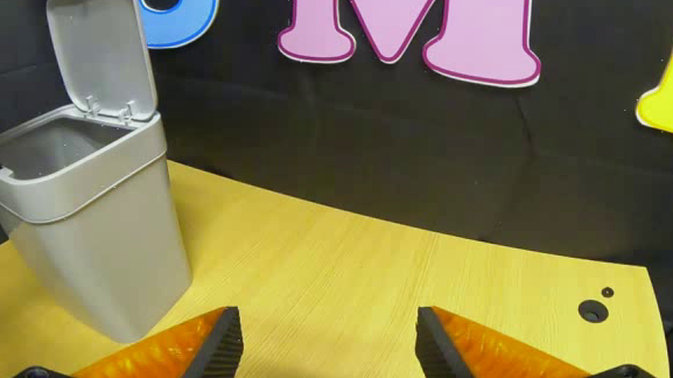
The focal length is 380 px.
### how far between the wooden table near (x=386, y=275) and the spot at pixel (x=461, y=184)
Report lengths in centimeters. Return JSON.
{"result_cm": 21.1}

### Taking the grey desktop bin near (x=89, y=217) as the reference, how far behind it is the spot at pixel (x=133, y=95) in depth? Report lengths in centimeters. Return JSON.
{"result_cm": 6.6}

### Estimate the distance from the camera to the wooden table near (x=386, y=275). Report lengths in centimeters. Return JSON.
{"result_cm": 60.3}

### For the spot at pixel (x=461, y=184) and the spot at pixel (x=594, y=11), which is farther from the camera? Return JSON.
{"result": "spot at pixel (x=461, y=184)"}

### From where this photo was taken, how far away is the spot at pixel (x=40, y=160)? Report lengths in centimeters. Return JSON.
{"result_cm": 42.9}

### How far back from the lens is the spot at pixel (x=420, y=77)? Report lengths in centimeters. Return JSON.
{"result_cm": 49.5}

